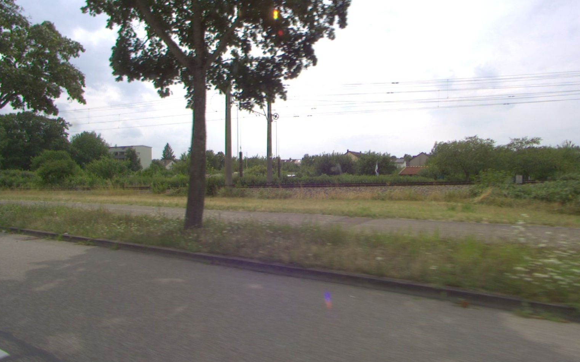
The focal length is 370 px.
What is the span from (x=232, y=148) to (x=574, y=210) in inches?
744

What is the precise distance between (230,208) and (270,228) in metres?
6.76

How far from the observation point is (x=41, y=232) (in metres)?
10.7

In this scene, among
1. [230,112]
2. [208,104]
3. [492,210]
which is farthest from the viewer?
[230,112]

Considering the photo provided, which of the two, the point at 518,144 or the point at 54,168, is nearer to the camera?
the point at 518,144

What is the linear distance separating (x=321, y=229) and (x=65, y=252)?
18.0ft

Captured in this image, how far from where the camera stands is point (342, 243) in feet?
23.8

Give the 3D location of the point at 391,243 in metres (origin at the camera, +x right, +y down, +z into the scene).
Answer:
(1.82, 1.07, 6.58)

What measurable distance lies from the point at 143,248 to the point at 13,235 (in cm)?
504

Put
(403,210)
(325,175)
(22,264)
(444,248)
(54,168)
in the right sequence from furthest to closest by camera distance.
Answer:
(54,168)
(325,175)
(403,210)
(22,264)
(444,248)

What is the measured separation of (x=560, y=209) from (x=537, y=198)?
3204mm

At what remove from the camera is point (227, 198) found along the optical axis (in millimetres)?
23382

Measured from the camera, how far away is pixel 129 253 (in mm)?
8011

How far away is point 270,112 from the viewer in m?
33.0

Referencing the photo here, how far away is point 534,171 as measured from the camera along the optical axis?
37.2 m

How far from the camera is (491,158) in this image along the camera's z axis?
124ft

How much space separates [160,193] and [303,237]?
20.6 meters

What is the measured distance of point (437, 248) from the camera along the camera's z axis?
21.4 feet

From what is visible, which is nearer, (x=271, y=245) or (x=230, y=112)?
(x=271, y=245)

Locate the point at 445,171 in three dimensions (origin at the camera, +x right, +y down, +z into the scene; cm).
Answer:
(1664, -92, 3912)

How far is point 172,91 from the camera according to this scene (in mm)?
11281

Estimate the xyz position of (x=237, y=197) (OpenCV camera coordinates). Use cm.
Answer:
(-332, 98, 2378)

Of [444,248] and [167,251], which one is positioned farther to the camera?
[167,251]
